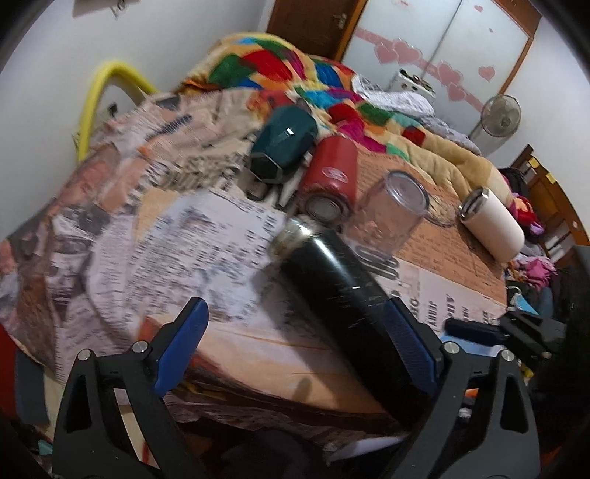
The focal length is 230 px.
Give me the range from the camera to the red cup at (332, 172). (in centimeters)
21.3
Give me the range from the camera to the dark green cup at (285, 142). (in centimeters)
22.9
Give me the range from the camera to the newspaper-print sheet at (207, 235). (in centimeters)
20.8
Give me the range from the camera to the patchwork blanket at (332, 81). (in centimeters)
75.7
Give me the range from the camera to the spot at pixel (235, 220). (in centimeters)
22.5
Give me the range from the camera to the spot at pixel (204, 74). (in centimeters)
54.4
